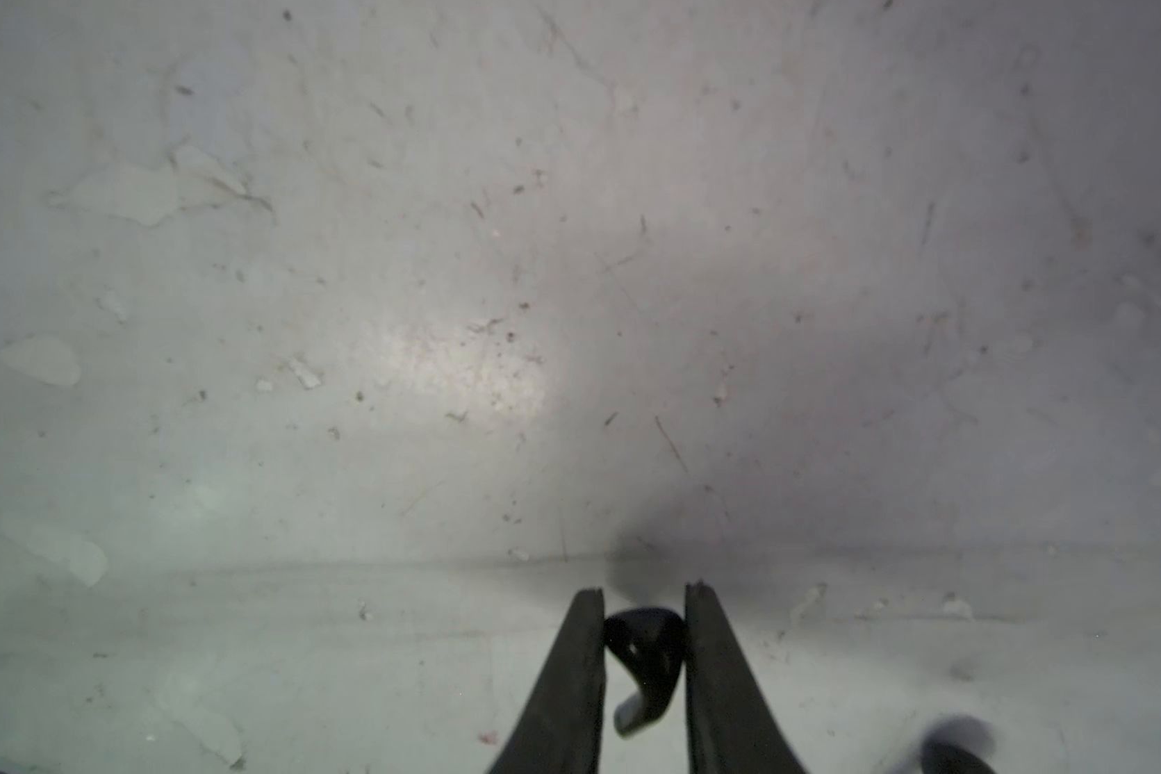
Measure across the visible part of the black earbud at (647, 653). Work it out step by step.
Real size ≈ 2.3 cm
Edge pixels: (641, 607), (656, 721)
Apparent size = √((656 − 641)² + (721 − 607)²) = 115 px
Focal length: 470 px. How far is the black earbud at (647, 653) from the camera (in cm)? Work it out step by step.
Distance = focal length × real size / apparent size = 470 × 2.3 / 115 = 9.4 cm
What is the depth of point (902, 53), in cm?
7.5
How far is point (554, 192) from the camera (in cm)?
8.3
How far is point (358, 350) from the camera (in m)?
0.093
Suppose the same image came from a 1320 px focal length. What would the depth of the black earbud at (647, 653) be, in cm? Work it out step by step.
Distance = focal length × real size / apparent size = 1320 × 2.3 / 115 = 26.4 cm
